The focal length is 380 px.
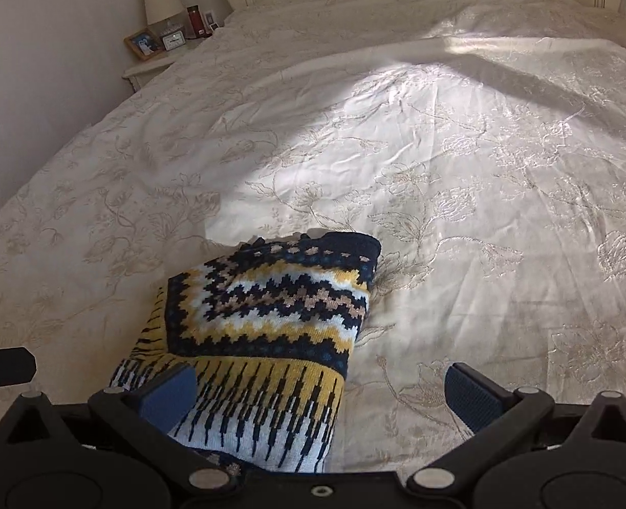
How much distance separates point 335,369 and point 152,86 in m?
1.064

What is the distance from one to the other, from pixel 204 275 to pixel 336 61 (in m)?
0.645

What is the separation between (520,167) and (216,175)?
1.413 ft

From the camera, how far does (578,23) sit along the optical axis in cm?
83.5

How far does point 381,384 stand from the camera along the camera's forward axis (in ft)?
0.955

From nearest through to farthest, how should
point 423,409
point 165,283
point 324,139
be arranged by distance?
point 423,409 → point 165,283 → point 324,139

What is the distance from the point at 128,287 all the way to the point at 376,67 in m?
0.659

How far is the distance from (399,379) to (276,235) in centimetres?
22.6

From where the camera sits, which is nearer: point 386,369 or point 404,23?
point 386,369

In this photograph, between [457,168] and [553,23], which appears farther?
[553,23]

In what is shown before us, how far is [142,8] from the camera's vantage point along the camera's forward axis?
1.656 m

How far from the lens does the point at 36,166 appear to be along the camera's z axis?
1307 millimetres

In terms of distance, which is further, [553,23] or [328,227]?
[553,23]

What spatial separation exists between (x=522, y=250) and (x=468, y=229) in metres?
0.064

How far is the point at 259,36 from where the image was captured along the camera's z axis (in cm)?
111.5

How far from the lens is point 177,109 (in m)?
0.827

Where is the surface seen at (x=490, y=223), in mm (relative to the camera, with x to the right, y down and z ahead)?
(189, -35, 376)

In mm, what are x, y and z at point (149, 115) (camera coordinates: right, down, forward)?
(-397, -341, 822)

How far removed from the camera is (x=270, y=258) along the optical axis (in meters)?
0.362

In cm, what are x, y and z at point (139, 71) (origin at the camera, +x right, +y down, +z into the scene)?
(-88.1, -94.1, 163.7)

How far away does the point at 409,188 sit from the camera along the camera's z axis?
44.8cm

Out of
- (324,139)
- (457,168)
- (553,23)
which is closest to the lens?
(457,168)

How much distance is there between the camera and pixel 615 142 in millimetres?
415
